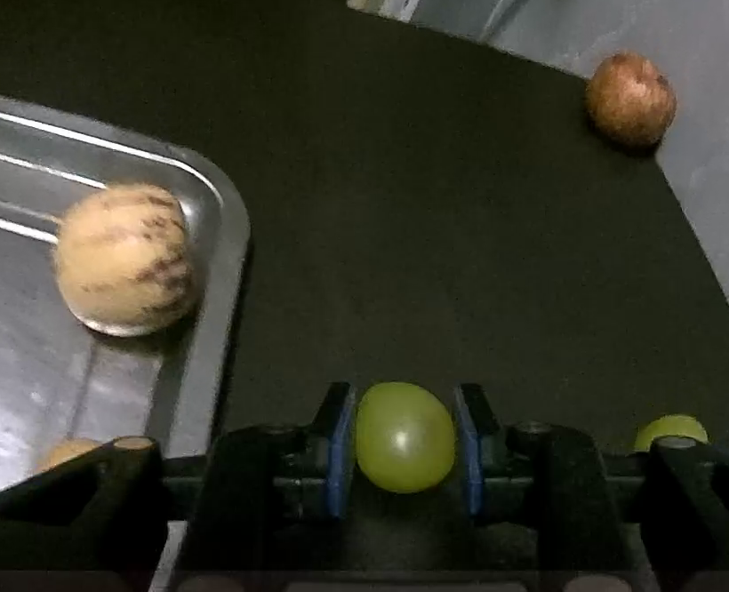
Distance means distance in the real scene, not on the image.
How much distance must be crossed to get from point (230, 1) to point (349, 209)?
0.17 metres

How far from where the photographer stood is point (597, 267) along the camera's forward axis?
1.126 feet

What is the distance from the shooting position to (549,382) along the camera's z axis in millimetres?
283

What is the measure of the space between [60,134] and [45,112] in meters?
0.01

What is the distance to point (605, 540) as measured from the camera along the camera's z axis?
73mm

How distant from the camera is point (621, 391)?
0.30 metres

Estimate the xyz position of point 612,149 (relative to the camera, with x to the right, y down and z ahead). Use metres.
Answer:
(0.171, -0.099, 0.423)

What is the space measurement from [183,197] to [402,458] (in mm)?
159

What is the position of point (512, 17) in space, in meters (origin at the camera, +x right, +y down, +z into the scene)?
(0.159, -0.302, 0.659)

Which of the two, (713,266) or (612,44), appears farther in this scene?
(612,44)

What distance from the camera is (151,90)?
0.30m

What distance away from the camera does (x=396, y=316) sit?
0.905 feet

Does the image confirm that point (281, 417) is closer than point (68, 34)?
Yes

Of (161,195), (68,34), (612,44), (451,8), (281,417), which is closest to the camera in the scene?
(161,195)

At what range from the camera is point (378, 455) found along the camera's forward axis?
0.15m

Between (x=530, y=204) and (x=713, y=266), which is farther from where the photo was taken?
(x=713, y=266)

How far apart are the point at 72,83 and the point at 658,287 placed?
0.33 m

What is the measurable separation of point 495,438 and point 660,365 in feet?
0.77

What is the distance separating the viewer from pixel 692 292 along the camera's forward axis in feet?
1.19

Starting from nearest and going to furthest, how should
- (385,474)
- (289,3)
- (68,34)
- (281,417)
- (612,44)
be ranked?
(385,474)
(281,417)
(68,34)
(289,3)
(612,44)

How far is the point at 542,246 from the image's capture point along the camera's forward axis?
33.7 centimetres

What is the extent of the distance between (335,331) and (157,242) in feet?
0.29

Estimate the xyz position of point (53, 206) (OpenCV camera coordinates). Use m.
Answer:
(-0.126, -0.034, 0.244)
